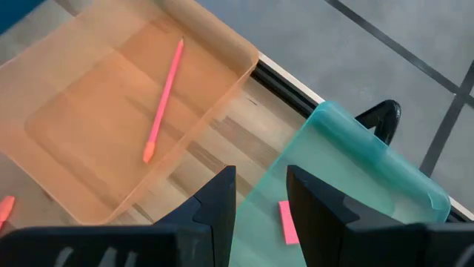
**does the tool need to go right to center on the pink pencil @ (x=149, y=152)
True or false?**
false

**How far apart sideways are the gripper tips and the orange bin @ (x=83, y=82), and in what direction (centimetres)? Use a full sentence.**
Compared with the fingertips, the orange bin @ (x=83, y=82) sits off to the side by 21.9 centimetres to the left.

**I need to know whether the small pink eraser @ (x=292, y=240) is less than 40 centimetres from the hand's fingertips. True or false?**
true

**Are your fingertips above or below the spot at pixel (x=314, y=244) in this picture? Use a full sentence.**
The fingertips appear above the spot at pixel (x=314, y=244) in the picture.

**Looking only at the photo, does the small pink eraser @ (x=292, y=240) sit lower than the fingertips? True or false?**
True.

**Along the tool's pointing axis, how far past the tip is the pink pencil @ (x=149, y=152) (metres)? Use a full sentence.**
Looking down the gripper's axis, the fingertips are behind the pink pencil @ (x=149, y=152) by 0.174 metres.

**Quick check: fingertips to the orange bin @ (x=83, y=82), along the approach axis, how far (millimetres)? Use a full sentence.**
Looking down the gripper's axis, the fingertips are behind the orange bin @ (x=83, y=82) by 220 millimetres.

